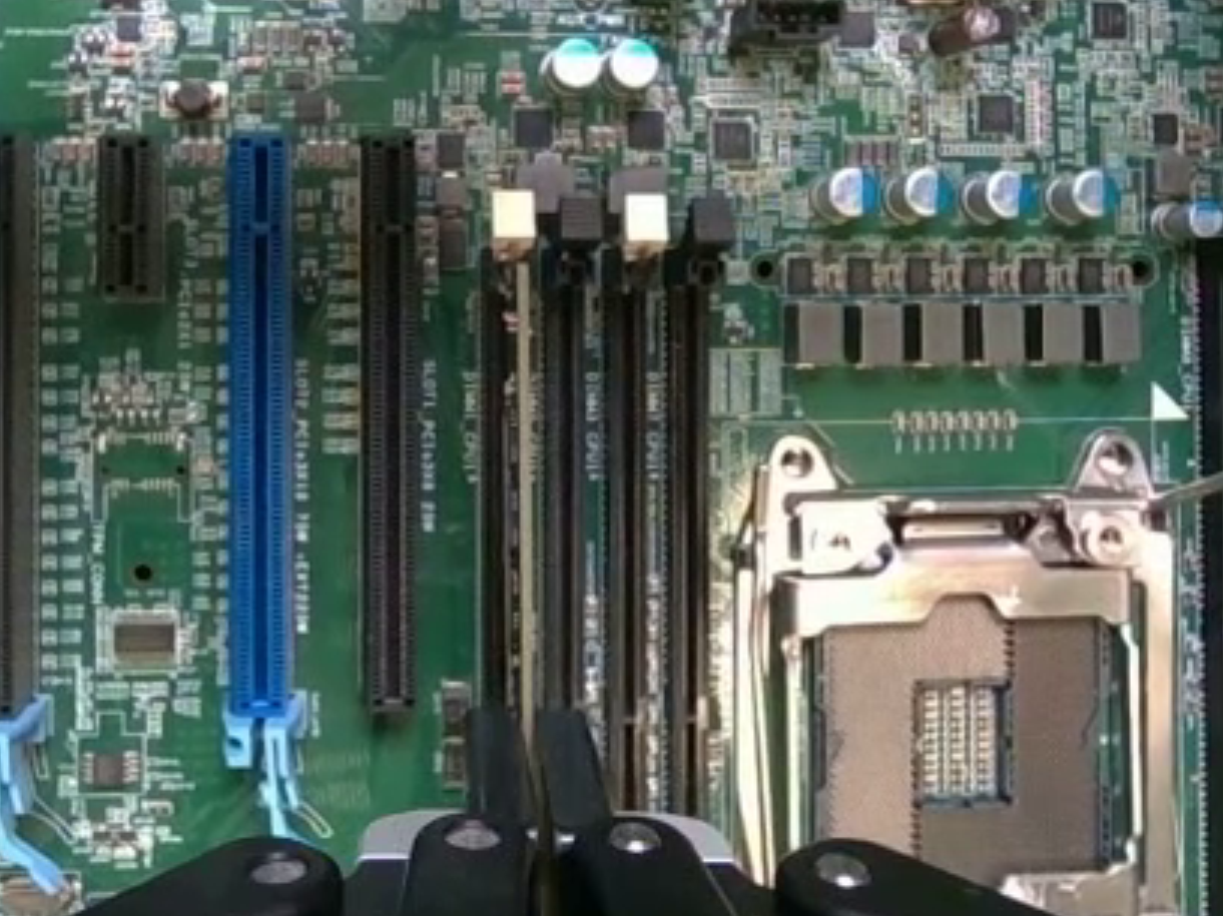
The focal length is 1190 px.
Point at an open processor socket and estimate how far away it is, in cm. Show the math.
Location: (975, 689)
Opposite edges: (739, 697), (1172, 693)
Apparent span = √((1172 - 739)² + (697 - 693)²) = 433 px
True span ≈ 7.5 cm
Depth = focal length · true span / apparent span = 1190 · 7.5 / 433 = 20.6 cm
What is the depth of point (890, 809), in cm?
19.5
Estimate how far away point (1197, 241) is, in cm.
20.2
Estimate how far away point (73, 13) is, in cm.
19.2
